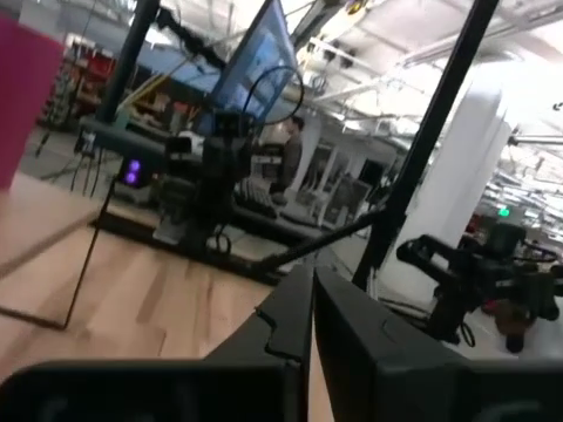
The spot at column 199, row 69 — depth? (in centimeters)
141.8 cm.
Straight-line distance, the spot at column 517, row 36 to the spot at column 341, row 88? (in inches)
85.3 in.
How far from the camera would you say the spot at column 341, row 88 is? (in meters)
5.309 m.
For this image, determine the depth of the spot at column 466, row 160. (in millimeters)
3771 mm.
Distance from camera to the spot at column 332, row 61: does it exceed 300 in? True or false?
False.
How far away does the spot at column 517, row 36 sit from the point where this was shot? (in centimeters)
372.6 cm.
